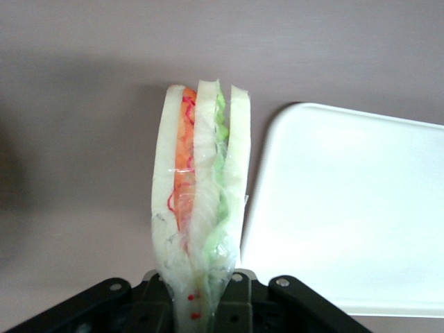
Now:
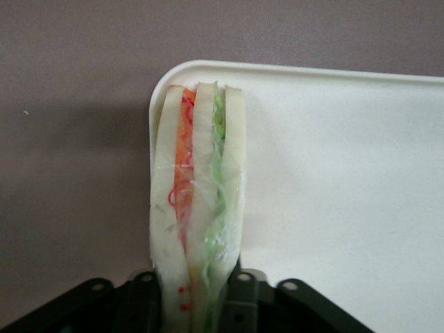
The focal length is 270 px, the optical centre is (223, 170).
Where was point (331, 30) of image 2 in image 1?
[399, 88]
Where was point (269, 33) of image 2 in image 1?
[360, 86]
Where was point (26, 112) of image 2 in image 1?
hidden
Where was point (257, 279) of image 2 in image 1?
on the gripper
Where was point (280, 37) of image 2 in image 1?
[366, 89]
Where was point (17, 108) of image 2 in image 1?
hidden
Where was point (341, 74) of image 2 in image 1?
[400, 118]
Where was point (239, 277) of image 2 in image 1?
on the gripper
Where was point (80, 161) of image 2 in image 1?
hidden
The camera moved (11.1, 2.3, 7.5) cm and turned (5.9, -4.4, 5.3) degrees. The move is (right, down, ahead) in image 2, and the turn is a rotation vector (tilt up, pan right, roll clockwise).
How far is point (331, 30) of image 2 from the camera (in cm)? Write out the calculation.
In image 1: (399, 88)
Lens distortion: small
With the camera's turn undone = (399, 88) rotated by (-5.9, 4.4, -5.3) degrees = (417, 97)
Shift in x = 417 - 331 = 86 px
Pixels from centre = 417 - 223 = 194 px
Depth = (focal length · move right - pixels from centre · move ahead) / shift = (270 · 11.1 - 194 · 7.5) / 86 = (2997 - 1455) / 86 = 1542 / 86 = 17.9 cm
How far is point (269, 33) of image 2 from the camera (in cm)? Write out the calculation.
In image 1: (360, 86)
Lens distortion: small
With the camera's turn undone = (360, 86) rotated by (-5.9, 4.4, -5.3) degrees = (375, 100)
Shift in x = 375 - 269 = 106 px
Pixels from centre = 375 - 223 = 152 px
Depth = (focal length · move right - pixels from centre · move ahead) / shift = (270 · 11.1 - 152 · 7.5) / 106 = (2997 - 1140) / 106 = 1857 / 106 = 17.5 cm
